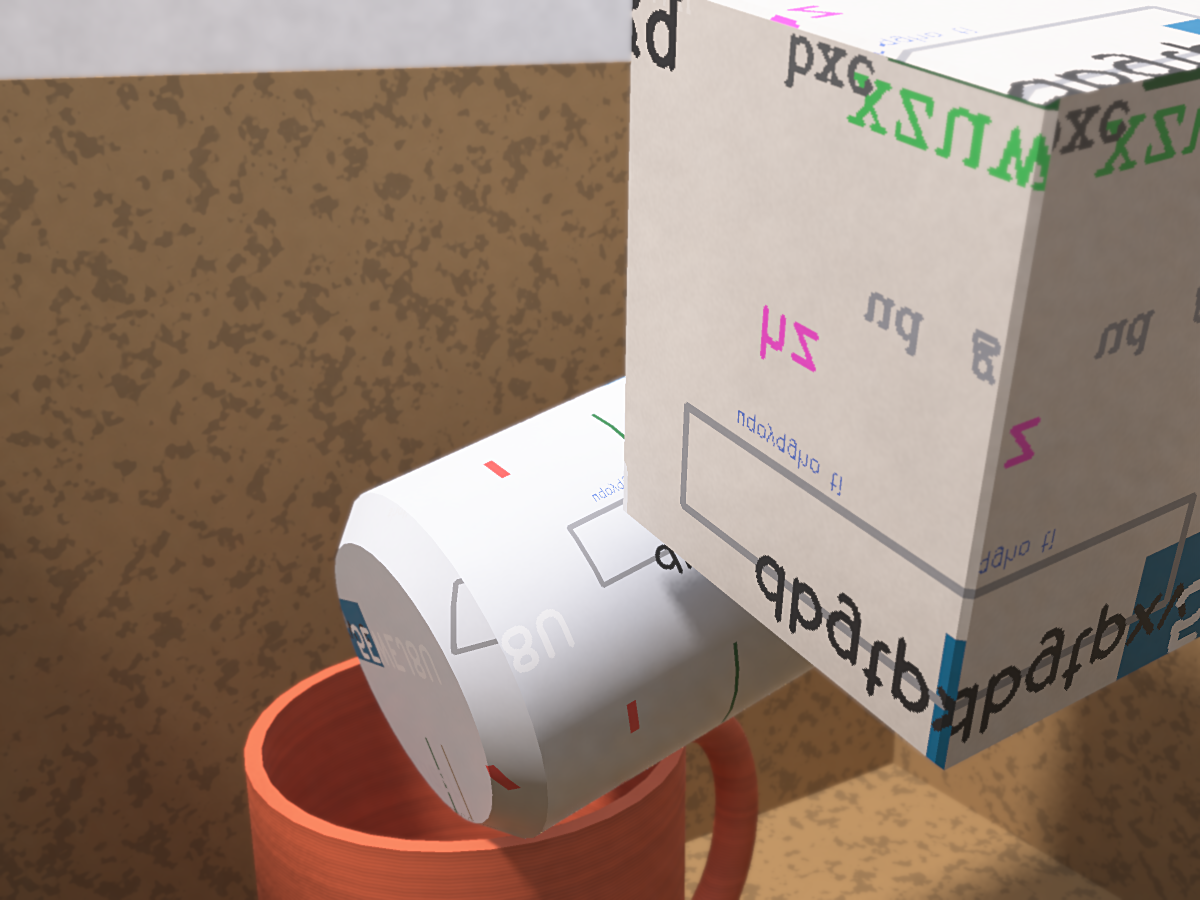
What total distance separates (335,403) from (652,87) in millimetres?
160

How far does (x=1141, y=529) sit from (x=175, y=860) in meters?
0.238

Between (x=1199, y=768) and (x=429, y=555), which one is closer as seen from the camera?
(x=429, y=555)

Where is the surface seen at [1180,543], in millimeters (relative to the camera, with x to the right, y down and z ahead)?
(68, 11, 163)

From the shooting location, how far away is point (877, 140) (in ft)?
0.446

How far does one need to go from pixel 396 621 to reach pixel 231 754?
122 millimetres

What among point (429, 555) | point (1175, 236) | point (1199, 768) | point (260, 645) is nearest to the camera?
point (1175, 236)

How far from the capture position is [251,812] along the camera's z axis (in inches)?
9.73

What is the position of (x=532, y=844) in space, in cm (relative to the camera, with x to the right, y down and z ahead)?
(-1.1, 6.3, 22.3)

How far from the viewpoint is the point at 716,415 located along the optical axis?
17.3 cm

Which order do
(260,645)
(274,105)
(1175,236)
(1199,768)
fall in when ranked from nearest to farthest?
(1175,236), (274,105), (260,645), (1199,768)

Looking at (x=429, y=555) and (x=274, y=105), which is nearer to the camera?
(x=429, y=555)

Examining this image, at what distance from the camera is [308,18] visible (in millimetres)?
2372

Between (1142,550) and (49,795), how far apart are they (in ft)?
0.764

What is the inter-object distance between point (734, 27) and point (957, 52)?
1.12 inches

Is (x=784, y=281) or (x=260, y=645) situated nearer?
(x=784, y=281)

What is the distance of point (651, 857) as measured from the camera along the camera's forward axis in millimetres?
242

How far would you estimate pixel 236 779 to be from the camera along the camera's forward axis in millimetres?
318

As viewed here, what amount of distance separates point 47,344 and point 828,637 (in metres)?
0.178

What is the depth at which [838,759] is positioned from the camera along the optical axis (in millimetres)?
427

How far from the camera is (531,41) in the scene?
2.339 metres

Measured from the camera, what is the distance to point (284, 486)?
0.307 metres

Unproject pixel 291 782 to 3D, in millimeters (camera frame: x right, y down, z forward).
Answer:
(-61, 65, 274)
